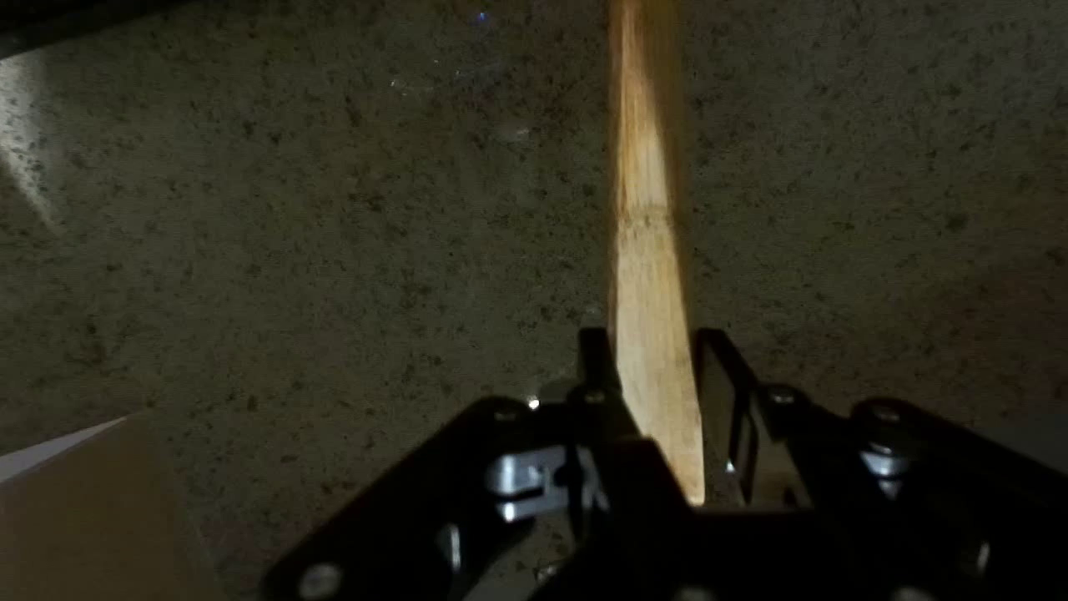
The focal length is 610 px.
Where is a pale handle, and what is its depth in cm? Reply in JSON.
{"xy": [650, 275], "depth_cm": 16.8}
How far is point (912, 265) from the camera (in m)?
0.498
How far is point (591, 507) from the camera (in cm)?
9.8
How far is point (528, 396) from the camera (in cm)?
49.1
